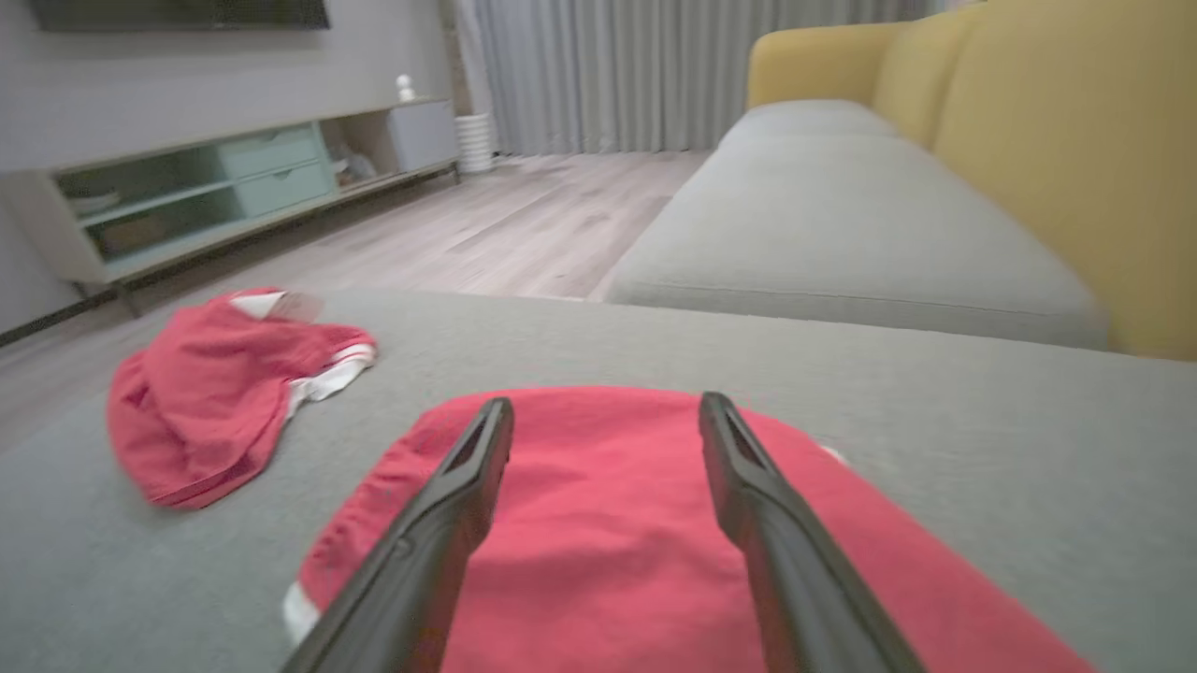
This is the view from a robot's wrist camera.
What horizontal direction, left or right, takes the cushion at pixel column 816, row 227 to the garment at pixel column 209, row 391 in this picture?
left
Is the measured width of the garment at pixel column 209, row 391 above 4.2 inches? Return a boolean.
True
Within the camera frame, is the cushion at pixel column 816, row 227 situated up or down from the garment at pixel column 209, row 391?
up
To get to the cushion at pixel column 816, row 227, which way along the depth axis does the garment at pixel column 209, row 391 move, closer to the camera or farther from it?
farther
